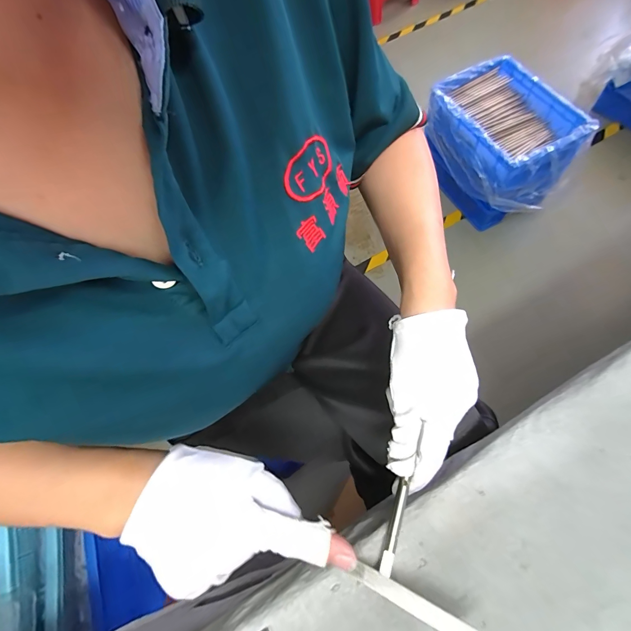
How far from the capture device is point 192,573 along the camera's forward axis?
24.0cm

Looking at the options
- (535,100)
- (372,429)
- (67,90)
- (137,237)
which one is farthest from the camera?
(535,100)

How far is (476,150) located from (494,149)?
7.1 cm

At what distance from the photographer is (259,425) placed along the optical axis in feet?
1.342

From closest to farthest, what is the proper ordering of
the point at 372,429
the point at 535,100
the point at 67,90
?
1. the point at 67,90
2. the point at 372,429
3. the point at 535,100

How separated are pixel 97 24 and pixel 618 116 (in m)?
1.655

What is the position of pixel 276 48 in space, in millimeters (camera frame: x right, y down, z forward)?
(-20, -139, 169)

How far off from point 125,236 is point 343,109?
156 mm

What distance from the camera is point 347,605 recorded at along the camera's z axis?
22.9 centimetres

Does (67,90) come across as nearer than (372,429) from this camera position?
Yes

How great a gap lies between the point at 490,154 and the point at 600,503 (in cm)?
95.1

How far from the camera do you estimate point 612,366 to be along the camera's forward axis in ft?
0.849

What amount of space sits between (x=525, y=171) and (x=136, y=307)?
1.026 meters

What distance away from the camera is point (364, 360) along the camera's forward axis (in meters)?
0.356

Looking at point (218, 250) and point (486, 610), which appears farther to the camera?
point (486, 610)

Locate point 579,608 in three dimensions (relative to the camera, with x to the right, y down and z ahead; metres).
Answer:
(0.161, 0.178, 0.209)

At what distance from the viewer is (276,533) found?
0.231 meters

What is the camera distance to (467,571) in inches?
8.85

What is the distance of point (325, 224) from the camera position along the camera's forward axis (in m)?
0.218

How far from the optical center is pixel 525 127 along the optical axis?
93.4cm

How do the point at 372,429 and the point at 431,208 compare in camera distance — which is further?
the point at 372,429

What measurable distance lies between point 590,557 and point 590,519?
21mm

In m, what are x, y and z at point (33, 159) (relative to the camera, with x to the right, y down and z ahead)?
(-0.108, -0.061, 0.135)
